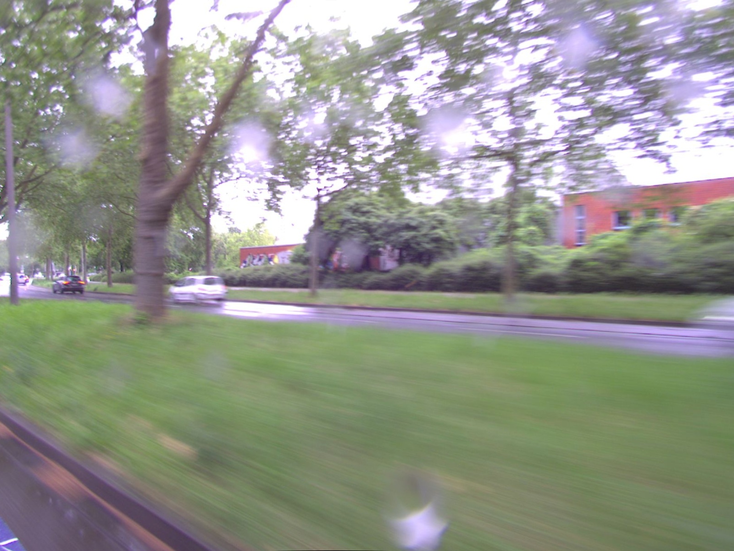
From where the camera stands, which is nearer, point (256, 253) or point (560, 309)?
point (560, 309)

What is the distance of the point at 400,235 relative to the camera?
29880 millimetres

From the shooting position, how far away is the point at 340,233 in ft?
106

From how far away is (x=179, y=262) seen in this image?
195ft

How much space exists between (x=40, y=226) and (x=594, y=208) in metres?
57.1

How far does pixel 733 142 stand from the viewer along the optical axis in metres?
16.7

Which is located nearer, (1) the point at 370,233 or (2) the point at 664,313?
(2) the point at 664,313

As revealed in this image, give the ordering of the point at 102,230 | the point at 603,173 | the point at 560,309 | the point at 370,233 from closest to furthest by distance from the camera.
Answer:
the point at 560,309
the point at 603,173
the point at 370,233
the point at 102,230

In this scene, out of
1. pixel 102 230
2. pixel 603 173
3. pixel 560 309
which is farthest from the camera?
pixel 102 230

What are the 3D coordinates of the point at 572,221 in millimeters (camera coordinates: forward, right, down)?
(32968, 14223, -3656)

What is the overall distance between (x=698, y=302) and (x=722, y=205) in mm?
10805

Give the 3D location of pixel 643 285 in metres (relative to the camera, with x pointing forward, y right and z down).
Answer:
(20.64, 11.85, 0.42)

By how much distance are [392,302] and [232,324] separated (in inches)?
459

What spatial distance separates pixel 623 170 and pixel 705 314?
806 centimetres

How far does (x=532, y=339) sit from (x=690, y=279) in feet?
56.0

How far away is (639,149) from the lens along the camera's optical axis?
49.7ft

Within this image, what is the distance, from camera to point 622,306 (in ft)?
46.8

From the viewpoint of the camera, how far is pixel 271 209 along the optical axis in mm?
35520

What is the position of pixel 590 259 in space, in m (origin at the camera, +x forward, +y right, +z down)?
(22.44, 10.49, -0.76)

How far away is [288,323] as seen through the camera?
8.60 metres

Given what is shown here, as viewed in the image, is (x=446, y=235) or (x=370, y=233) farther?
(x=370, y=233)

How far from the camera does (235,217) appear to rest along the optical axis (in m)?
35.1

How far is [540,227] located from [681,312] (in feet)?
52.9
